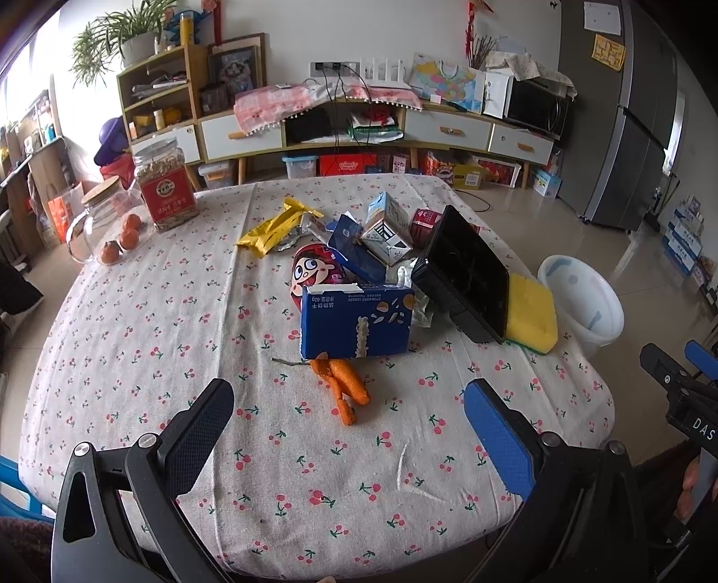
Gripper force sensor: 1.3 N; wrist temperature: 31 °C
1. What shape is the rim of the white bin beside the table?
Round
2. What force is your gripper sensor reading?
My gripper force sensor is reading 1.3 N.
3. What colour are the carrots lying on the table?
The carrots are orange.
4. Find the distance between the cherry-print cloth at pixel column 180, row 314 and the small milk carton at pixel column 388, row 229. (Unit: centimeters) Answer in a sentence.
Taking depth into account, the cherry-print cloth at pixel column 180, row 314 and the small milk carton at pixel column 388, row 229 are 25.2 cm apart.
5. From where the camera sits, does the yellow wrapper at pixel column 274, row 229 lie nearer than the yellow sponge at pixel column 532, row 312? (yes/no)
No
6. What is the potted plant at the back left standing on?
The wooden shelf unit
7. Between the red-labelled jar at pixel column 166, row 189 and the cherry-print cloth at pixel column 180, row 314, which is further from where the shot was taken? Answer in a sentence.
Ranking the cherry-print cloth at pixel column 180, row 314 and the red-labelled jar at pixel column 166, row 189 by depth, the farther comes out as the red-labelled jar.
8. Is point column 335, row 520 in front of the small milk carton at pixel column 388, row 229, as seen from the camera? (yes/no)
Yes
